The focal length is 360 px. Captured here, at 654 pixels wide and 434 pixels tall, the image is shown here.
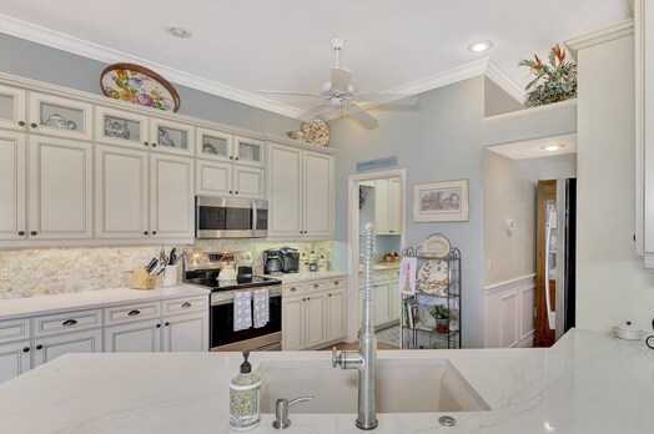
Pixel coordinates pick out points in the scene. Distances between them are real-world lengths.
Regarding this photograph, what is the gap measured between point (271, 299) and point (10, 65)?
9.07ft

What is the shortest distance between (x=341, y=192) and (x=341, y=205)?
16 cm

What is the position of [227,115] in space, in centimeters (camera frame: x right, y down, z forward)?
(-107, -110, 404)

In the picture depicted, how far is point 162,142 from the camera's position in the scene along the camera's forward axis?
3.35 metres

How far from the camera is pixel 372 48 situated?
3028mm

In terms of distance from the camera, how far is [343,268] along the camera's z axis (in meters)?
4.55

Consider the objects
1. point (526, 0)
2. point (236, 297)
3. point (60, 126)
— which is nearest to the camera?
point (526, 0)

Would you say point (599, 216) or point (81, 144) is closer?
point (599, 216)

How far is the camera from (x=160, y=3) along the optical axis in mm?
2539

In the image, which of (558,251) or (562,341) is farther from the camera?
(558,251)

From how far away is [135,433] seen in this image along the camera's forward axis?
90cm

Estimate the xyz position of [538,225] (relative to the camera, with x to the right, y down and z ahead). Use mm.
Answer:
(2467, 96, 4050)

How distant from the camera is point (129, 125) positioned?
316cm

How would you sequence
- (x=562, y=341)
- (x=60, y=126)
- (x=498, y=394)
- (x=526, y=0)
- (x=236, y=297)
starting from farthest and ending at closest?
(x=236, y=297)
(x=60, y=126)
(x=526, y=0)
(x=562, y=341)
(x=498, y=394)

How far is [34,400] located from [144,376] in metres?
0.28

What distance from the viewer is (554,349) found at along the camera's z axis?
1466mm

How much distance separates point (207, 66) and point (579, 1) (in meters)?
3.01

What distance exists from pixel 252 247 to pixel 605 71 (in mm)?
3511

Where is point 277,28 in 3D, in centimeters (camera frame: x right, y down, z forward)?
(-36, -142, 279)

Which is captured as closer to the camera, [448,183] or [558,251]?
[558,251]

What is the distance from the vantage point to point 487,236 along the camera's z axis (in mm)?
3334

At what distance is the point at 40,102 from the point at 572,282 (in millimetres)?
4203

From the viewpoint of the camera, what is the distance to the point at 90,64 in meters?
3.19
